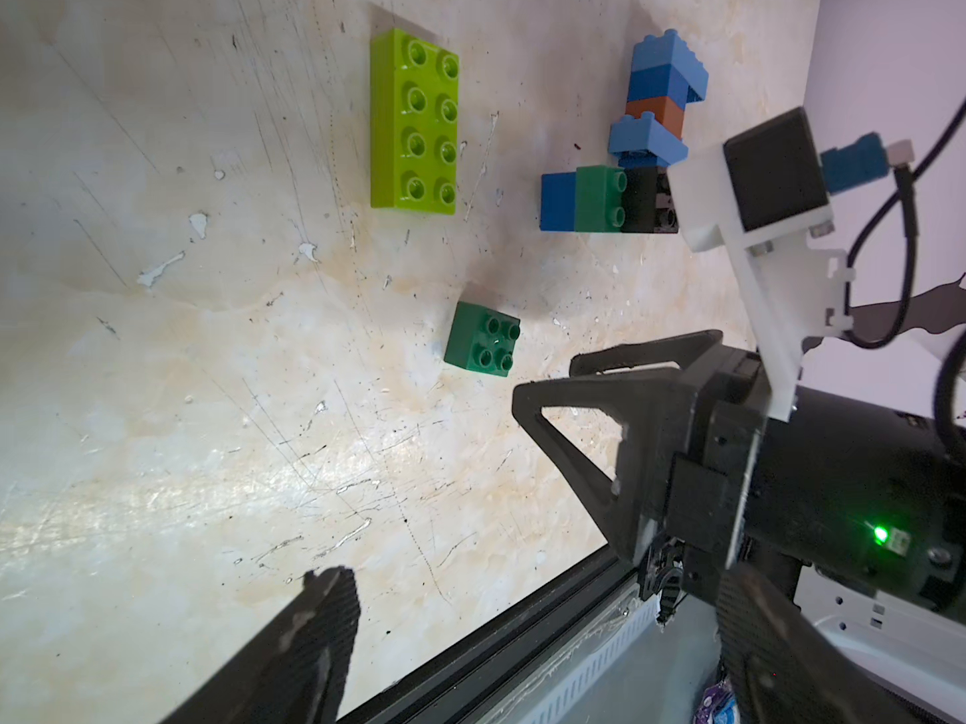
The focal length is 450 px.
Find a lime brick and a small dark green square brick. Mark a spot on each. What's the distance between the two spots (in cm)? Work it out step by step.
Lime brick: at (414, 70), depth ≈ 17.7 cm
Small dark green square brick: at (481, 338), depth ≈ 22.9 cm
Offset across the image ≈ 10.2 cm
Depth offset = 22.9 - 17.7 = 5.2 cm
Total distance = √(offset across the image² + depth offset²) = √(10.2² + 5.2²) = 11.4 cm
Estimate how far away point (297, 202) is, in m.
0.171
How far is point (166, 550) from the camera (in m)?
0.157
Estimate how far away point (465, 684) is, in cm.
29.0
